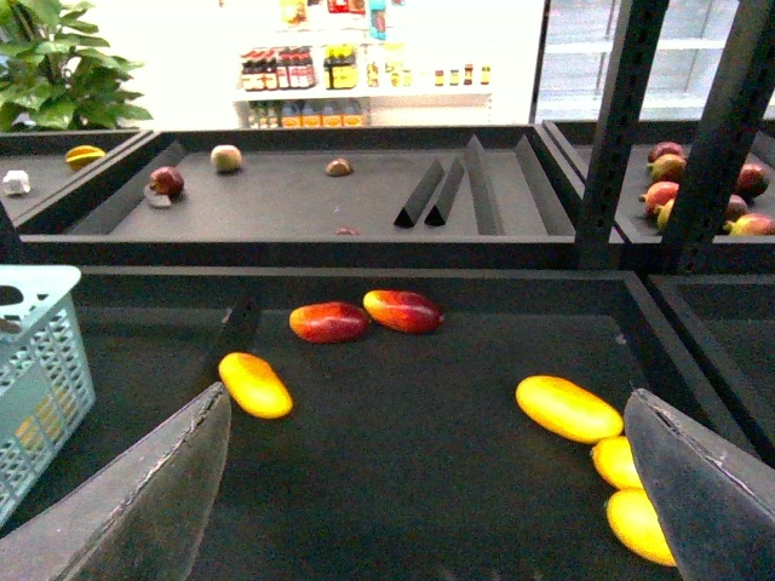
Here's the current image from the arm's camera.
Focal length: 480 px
> With 12 o'clock as straight ahead, which is closer to the direction of the lemon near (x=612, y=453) for a viewer at the camera looking where it looks: 9 o'clock or 3 o'clock?
3 o'clock
> Tapping the lemon on its right edge sends it which way, away from the centre or toward the centre of the image?
toward the centre
